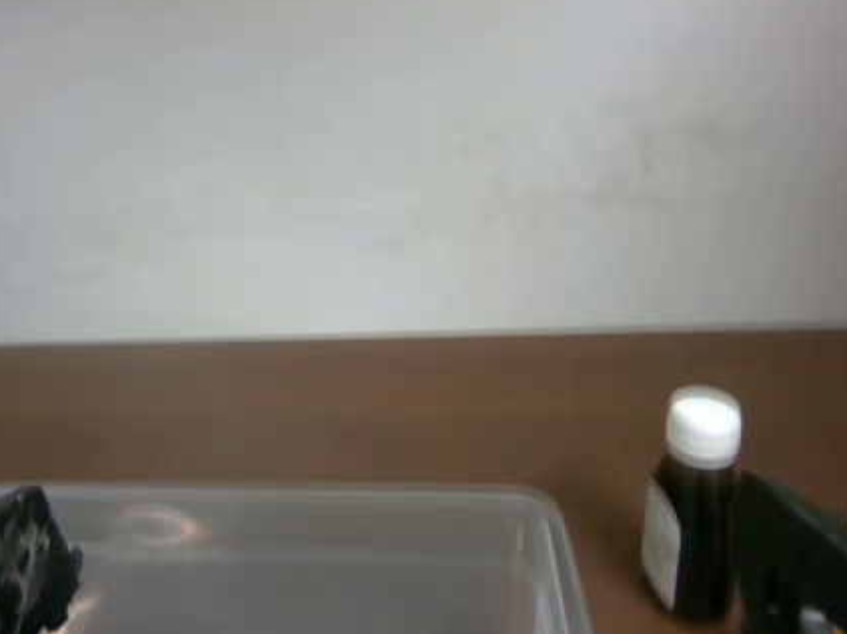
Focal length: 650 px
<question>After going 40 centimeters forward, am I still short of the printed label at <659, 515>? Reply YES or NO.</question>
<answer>NO</answer>
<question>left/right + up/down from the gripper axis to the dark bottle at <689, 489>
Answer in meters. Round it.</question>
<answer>right: 0.15 meters / down: 0.14 meters</answer>
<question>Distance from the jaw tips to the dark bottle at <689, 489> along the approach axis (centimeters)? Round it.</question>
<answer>16 centimeters</answer>
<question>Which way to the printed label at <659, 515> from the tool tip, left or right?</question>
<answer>right</answer>
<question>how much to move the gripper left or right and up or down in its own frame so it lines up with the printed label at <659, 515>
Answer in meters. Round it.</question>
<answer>right: 0.14 meters / down: 0.16 meters</answer>
